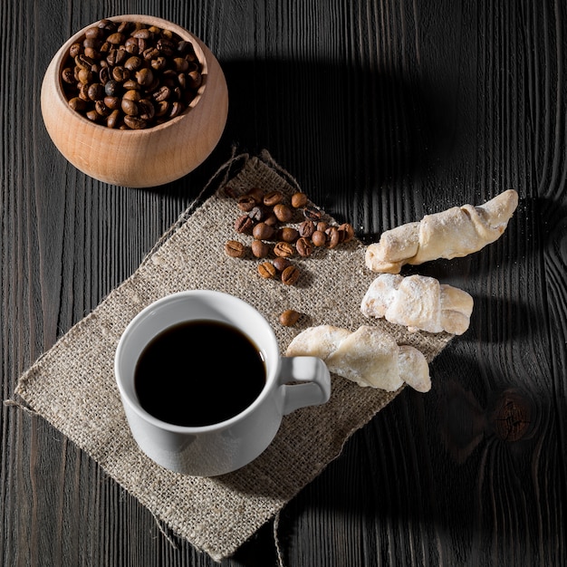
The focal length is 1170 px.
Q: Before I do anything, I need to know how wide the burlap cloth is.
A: Looks like 15.0 centimeters.
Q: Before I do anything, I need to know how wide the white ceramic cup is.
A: Looks like 10.2 centimeters.
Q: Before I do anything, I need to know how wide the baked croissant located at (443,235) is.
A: Looks like 2.6 centimeters.
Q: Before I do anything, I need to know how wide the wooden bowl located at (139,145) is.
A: Looks like 9.7 centimeters.
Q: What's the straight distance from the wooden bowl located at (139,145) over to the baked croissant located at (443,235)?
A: My estimate is 17.2 centimeters.
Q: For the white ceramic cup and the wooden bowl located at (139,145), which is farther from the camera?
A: The wooden bowl sits farther back.
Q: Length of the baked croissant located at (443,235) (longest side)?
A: Probably 8.9 centimeters.
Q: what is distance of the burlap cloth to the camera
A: Its depth is about 65.7 centimeters.
